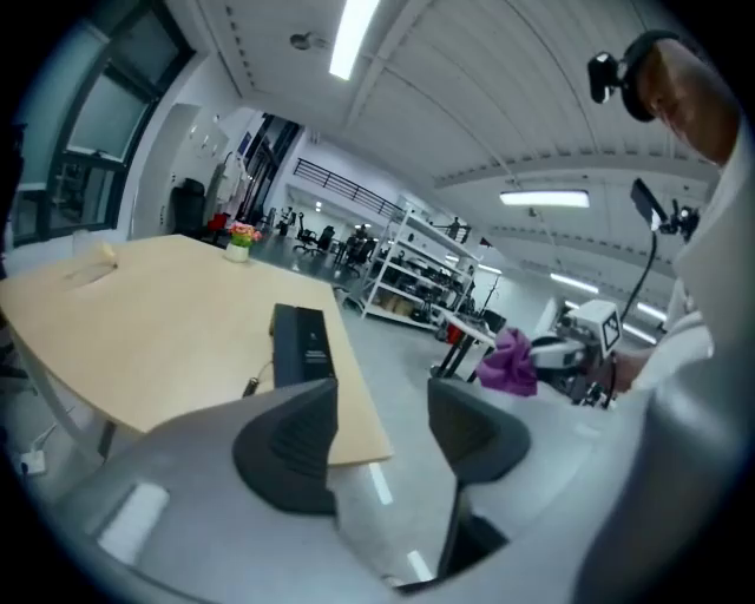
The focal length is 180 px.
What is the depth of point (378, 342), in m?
2.23
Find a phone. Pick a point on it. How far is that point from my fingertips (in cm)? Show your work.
Where the fingertips would meet: at (392, 378), depth ≈ 11.0 cm
Phone: at (301, 343), depth ≈ 32.7 cm
Ahead = object depth − fingertip depth = 32.7 − 11.0 = 21.7 cm
Right of the fingertips ≈ -16.2 cm
Down from the fingertips ≈ 3.9 cm
Distance = √(ahead² + right² + down²) = √(21.7² + (-16.2)² + 3.9²) = 27.4 cm
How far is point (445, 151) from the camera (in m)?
2.03
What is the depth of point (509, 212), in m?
2.69
